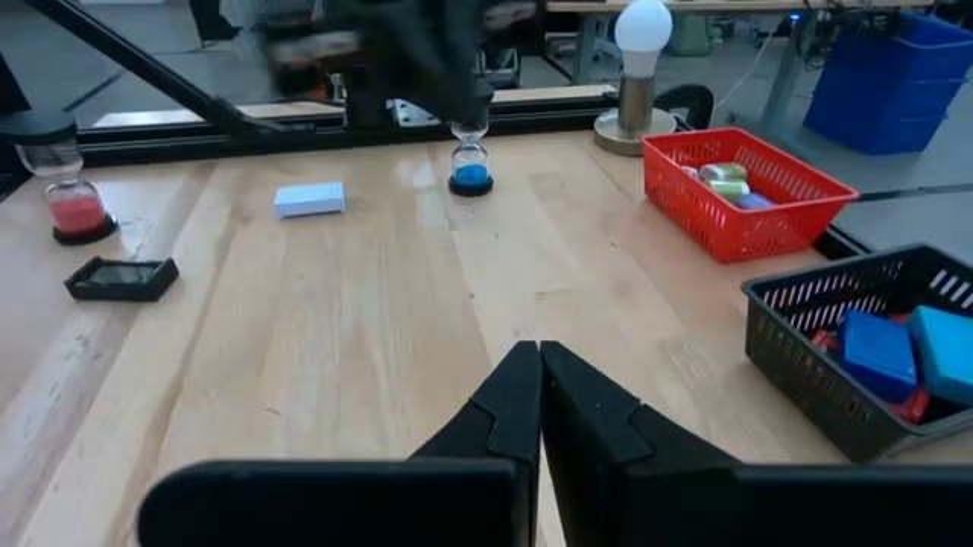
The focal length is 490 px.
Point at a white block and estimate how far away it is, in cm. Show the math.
Location: (301, 199)
Opposite edges: (275, 203), (343, 196)
Size in the image = √((343 − 275)² + (203 − 196)²) = 68 px
Real size ≈ 6.1 cm
Depth = focal length × real size / size in the image = 490 × 6.1 / 68 = 44.0 cm
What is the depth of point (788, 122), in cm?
302.0
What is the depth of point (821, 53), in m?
2.693
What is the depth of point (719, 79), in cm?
342.7
